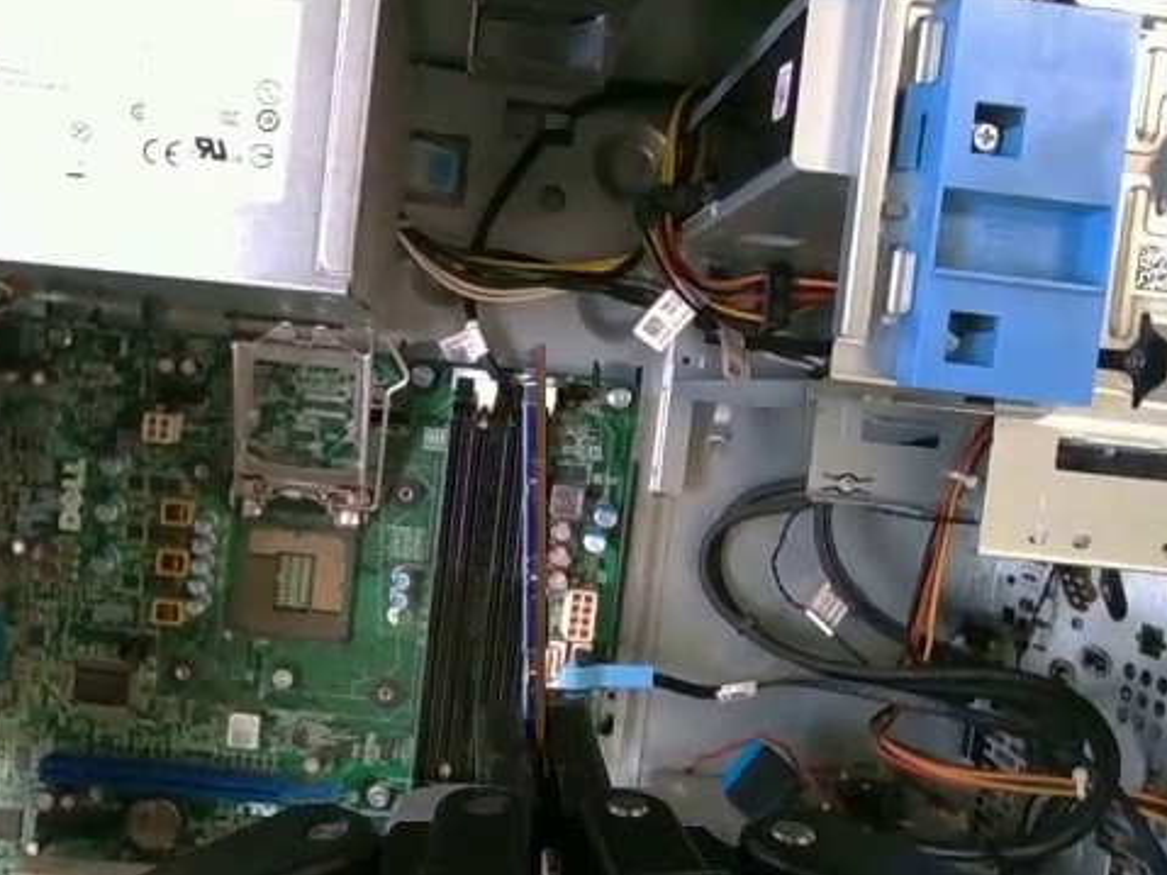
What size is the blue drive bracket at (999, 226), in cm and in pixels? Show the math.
Physical size ~ 8.2 cm
Edge pixels: (978, 392), (1029, 1)
Size in the image = sqrt((1029 - 978)**2 + (392 - 1)**2) = 394 px
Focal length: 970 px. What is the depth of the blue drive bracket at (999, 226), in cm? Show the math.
Depth = focal length * physical size / size in the image = 970 * 8.2 / 394 = 20.2 cm
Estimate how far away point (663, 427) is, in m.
0.36
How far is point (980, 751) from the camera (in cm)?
37.1
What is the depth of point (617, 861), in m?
0.10
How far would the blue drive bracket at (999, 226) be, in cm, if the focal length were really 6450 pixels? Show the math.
Depth = focal length * physical size / size in the image = 6450 * 8.2 / 394 = 134.2 cm
